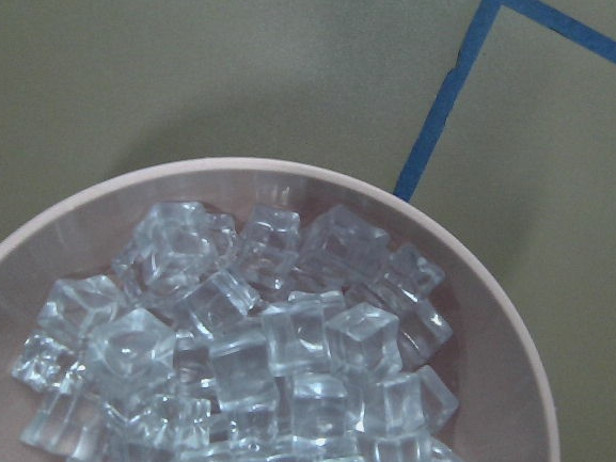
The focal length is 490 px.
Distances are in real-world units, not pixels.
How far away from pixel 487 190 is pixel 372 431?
0.132 meters

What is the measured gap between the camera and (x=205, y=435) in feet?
0.625

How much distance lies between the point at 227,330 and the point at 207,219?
0.043 meters

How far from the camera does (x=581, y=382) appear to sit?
258mm

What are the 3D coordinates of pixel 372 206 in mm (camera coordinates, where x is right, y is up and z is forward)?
(21, 8, 159)

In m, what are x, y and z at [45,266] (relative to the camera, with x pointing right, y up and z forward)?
(-0.088, -0.012, 0.167)

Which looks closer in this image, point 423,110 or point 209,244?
point 209,244

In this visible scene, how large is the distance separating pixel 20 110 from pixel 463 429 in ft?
0.801

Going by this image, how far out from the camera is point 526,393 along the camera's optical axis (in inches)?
6.36

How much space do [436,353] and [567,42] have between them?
0.171 m

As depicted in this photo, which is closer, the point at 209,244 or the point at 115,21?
the point at 209,244

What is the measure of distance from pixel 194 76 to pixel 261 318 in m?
0.123

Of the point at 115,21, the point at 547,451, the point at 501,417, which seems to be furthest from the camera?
the point at 115,21

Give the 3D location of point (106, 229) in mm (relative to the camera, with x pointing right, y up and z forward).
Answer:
(-70, 0, 172)

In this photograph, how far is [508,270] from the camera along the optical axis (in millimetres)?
252

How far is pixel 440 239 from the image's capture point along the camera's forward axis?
149 millimetres

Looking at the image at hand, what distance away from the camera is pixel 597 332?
257 mm

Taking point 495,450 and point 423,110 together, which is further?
point 423,110

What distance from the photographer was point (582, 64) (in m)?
0.246

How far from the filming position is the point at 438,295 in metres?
0.183

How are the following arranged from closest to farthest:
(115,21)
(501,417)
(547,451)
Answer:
(547,451) < (501,417) < (115,21)

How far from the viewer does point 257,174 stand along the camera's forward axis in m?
0.150

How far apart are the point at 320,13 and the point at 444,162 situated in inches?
3.73
